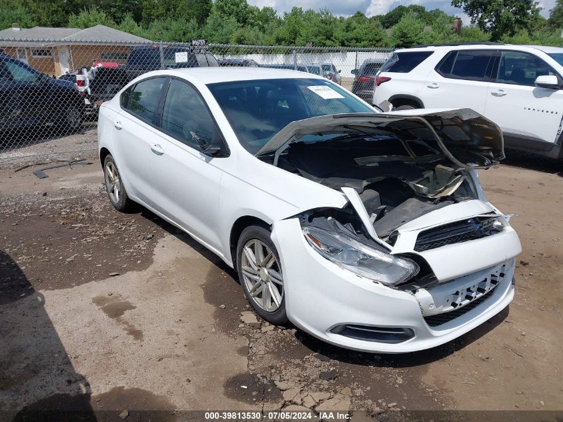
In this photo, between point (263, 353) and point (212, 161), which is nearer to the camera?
point (263, 353)

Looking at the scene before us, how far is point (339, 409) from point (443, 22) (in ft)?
171

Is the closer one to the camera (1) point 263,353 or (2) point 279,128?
(1) point 263,353

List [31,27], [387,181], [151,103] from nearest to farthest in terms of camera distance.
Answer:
[387,181]
[151,103]
[31,27]

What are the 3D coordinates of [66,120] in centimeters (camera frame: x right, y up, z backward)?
(-497, 210, -1083)

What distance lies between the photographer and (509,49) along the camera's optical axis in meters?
7.68

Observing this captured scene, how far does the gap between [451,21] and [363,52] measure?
33.3 metres

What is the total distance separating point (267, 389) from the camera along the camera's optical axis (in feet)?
9.18

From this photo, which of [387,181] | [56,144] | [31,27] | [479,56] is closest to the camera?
[387,181]

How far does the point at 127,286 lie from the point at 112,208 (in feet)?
7.02

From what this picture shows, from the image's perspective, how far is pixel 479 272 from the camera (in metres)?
2.99

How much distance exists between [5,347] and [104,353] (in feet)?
2.30

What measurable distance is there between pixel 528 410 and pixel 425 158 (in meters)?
1.81

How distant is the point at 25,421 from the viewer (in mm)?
2552

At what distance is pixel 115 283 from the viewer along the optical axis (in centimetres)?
408

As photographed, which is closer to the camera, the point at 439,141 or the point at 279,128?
the point at 439,141

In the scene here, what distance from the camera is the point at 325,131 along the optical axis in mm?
3465

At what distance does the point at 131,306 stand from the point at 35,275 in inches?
44.9

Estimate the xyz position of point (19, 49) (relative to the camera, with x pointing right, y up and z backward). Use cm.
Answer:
(-1632, 1006, -2921)

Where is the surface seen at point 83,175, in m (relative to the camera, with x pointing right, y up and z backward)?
(-3.17, 0.57, -7.51)

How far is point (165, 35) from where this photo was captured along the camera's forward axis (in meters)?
44.6

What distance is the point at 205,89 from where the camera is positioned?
400 cm

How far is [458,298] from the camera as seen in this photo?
9.43 feet
